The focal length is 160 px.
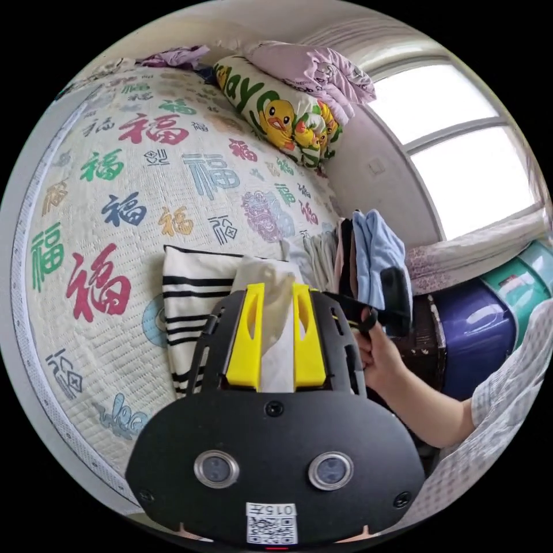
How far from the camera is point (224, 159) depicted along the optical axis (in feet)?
1.15

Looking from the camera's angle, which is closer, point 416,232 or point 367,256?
point 367,256

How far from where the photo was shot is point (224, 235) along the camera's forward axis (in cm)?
29.2

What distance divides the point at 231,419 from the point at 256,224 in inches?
14.48

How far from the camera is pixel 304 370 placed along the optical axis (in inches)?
2.54

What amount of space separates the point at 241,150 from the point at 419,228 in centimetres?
93.2

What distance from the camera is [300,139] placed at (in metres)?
0.53

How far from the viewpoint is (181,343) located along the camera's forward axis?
0.615 feet

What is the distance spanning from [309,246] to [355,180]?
697mm

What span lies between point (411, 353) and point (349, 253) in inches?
15.65

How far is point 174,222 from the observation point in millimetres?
229

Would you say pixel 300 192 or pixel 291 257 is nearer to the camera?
pixel 291 257

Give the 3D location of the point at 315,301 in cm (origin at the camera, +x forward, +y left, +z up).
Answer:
(10.3, -2.3, -1.3)

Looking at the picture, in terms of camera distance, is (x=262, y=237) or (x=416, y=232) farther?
(x=416, y=232)

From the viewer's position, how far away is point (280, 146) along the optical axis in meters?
0.56

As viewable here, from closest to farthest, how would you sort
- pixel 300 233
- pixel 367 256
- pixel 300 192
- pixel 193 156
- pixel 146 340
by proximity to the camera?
pixel 146 340 → pixel 193 156 → pixel 367 256 → pixel 300 233 → pixel 300 192

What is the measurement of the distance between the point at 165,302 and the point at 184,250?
0.08m

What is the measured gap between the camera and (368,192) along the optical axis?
0.78 m

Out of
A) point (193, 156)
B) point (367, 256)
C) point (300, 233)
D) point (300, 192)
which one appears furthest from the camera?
point (300, 192)

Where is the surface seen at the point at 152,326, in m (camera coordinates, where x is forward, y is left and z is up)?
(0.175, 0.173, -0.061)

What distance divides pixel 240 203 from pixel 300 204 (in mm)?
290

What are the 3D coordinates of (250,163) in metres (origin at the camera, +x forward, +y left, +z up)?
(0.423, 0.091, 0.371)

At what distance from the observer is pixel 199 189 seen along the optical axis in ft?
0.91
